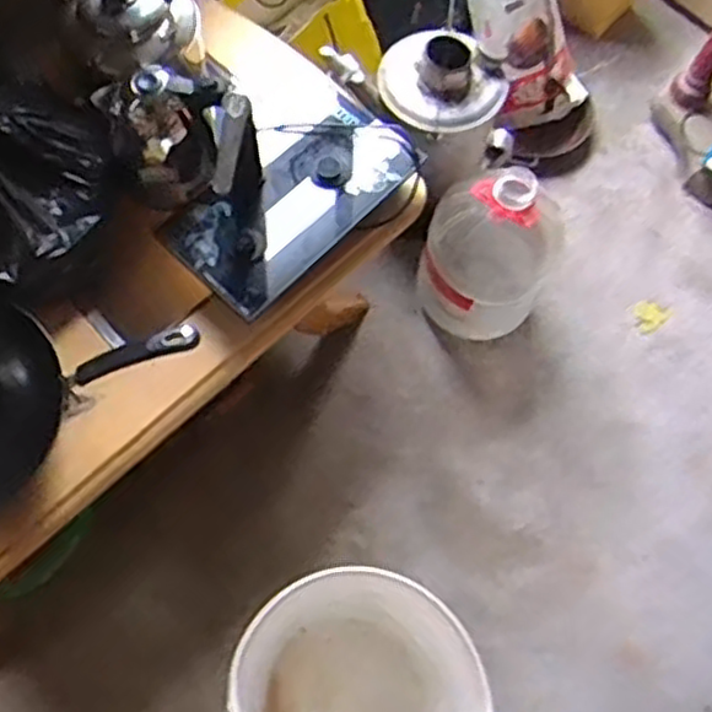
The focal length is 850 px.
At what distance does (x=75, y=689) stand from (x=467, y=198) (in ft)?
3.207

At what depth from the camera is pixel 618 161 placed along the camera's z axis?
1.803 m

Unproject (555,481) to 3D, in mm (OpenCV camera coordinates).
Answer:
(347, 213, 1571)

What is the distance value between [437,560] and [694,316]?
2.299 feet

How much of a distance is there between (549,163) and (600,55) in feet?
1.219

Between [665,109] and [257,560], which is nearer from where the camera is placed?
[257,560]

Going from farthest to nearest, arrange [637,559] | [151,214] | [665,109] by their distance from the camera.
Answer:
[665,109] > [637,559] > [151,214]

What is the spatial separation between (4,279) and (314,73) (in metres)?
0.609

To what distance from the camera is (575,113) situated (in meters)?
1.783

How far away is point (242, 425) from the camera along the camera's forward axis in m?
1.443

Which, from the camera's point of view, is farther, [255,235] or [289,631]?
[289,631]

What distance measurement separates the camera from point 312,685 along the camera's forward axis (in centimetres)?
139.4

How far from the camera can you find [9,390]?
1.086m

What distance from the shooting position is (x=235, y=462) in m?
1.432

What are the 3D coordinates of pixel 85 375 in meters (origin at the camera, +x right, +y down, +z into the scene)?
(-0.335, 0.021, 1.047)

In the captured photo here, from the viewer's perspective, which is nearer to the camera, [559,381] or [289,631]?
[289,631]

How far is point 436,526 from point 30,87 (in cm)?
95.4

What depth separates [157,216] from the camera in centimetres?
114.7

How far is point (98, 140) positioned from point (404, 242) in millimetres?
628

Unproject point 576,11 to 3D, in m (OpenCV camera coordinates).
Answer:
(0.515, -0.808, 1.954)

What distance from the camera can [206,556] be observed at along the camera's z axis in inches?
55.76

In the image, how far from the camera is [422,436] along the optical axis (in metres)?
1.554

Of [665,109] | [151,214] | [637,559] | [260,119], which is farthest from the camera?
[665,109]
